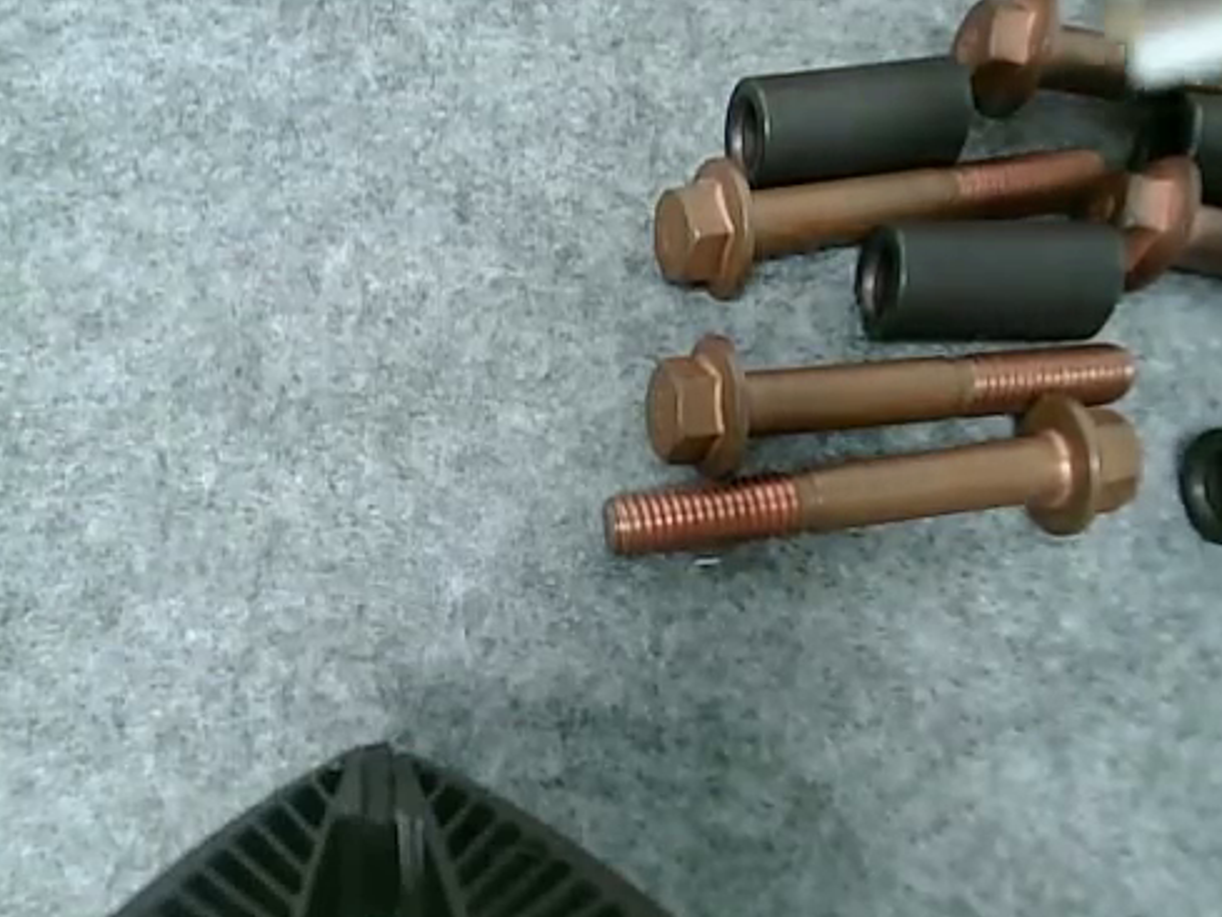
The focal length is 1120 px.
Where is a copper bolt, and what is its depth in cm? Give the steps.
Pixel: (1173, 233)
Opposite edges: (1177, 158), (1181, 268)
Span in the image = sqrt((1181 - 1177)^2 + (268 - 158)^2) = 110 px
Actual span ≈ 1.7 cm
Distance = focal length * actual span / span in the image = 1120 * 1.7 / 110 = 17.3 cm
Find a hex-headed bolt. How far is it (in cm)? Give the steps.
Pixel: (1018, 48)
Opposite edges: (962, 59), (1102, 35)
Span in the image = sqrt((1102 - 962)^2 + (59 - 35)^2) = 142 px
Actual span ≈ 2.3 cm
Distance = focal length * actual span / span in the image = 1120 * 2.3 / 142 = 18.1 cm
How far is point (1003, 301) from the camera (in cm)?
16.9
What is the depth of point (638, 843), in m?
0.156
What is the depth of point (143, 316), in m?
0.179
